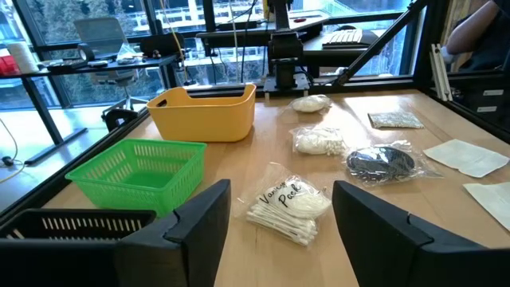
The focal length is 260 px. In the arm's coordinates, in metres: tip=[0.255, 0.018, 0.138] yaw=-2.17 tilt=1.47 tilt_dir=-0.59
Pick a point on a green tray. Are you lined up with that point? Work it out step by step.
Green tray: pixel (144, 174)
Going straight down, the gripper lands: below the picture
Gap right in the picture ≈ -0.204 m
Gap up in the picture ≈ 0.264 m
Picture right, in the arm's axes = (cos(yaw), sin(yaw)) = (cos(-2.17), sin(-2.17)) = (-0.564, -0.826)
Picture up, in the arm's axes = (-sin(yaw), cos(yaw)) = (0.826, -0.564)
Move = gap right × picture right + gap up × picture up = -0.204 × (-0.564, -0.826) + 0.264 × (0.826, -0.564) = (0.333, 0.020) m
Goal = tip + move = (0.255, 0.018) + (0.333, 0.020) = (0.588, 0.038) m
Length of the move = √(0.333² + 0.020²) = 0.334 m
Lined up (within 0.02 m)? 0.334 ≥ 0.02, so no
